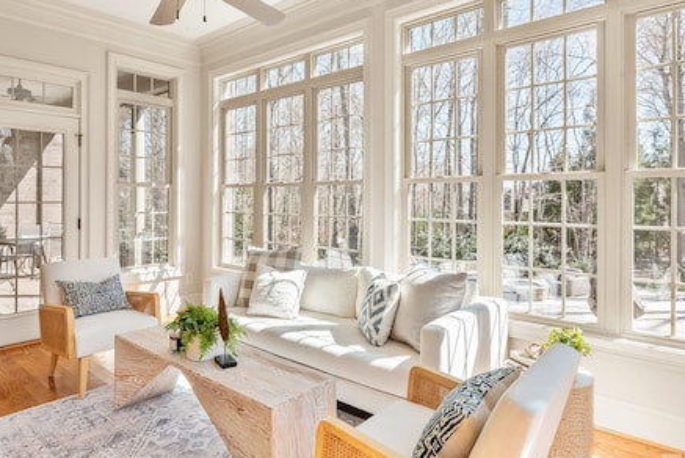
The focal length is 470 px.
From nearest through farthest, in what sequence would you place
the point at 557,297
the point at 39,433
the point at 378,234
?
the point at 39,433
the point at 557,297
the point at 378,234

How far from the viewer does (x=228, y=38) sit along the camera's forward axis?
16.0 ft

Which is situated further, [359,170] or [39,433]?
[359,170]

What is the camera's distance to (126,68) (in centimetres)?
468

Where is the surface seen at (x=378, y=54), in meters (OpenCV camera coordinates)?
(0.28, -1.38, 3.69)

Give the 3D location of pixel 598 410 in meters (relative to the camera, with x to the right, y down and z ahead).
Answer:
(1.45, 1.03, 2.81)

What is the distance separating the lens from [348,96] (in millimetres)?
4085

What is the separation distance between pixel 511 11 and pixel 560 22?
1.22ft

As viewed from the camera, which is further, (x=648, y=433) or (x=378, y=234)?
(x=378, y=234)

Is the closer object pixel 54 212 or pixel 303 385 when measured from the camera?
pixel 303 385

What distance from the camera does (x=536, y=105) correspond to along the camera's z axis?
10.1ft

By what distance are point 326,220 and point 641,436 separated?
8.78 ft

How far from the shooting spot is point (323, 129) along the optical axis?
4288 millimetres

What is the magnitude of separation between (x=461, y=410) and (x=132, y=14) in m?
4.55

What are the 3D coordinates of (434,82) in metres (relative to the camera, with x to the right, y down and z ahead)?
(0.68, -1.10, 3.52)

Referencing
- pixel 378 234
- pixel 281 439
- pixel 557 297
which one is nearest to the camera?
pixel 281 439

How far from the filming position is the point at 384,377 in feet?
8.48

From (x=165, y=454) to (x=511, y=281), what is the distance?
229 cm

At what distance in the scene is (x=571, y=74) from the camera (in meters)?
2.92

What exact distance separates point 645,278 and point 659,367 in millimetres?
474

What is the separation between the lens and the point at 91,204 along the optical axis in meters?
4.42

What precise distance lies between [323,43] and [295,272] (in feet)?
6.70

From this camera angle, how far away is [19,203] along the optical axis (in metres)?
3.99
